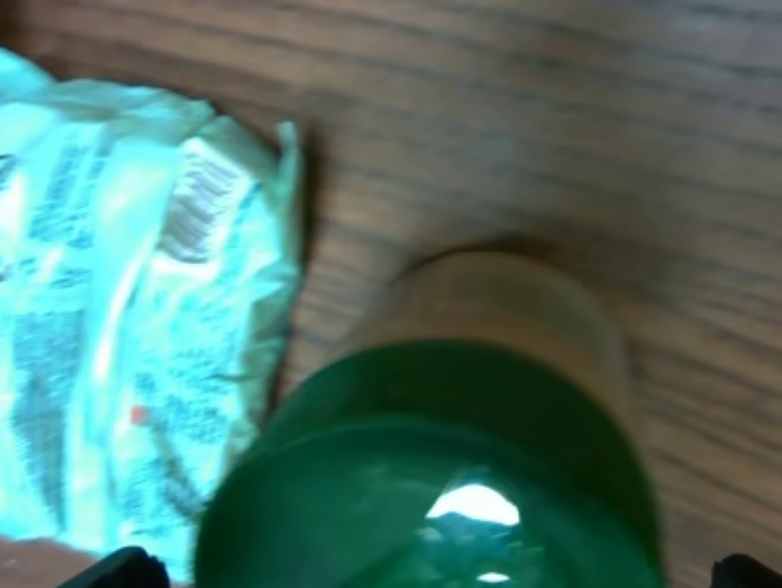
Suppose the frame gets spun around a half turn. Would the upright green-lidded bottle near <437, 533> then be to the right or left of the teal packet near <122, 335>?
Answer: Left.
If someone pokes the left side of the upright green-lidded bottle near <437, 533> from the camera's perspective, does it slide closer or farther with respect to the teal packet near <122, 335>?
Answer: Farther.
